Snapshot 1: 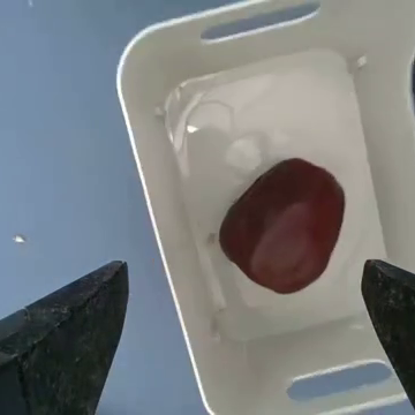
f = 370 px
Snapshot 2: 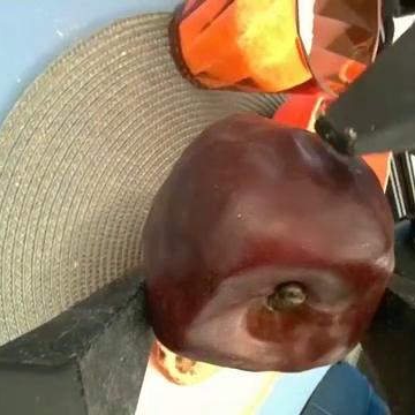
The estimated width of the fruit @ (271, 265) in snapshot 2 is 6 cm.
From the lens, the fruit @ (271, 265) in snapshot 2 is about 7 cm away.
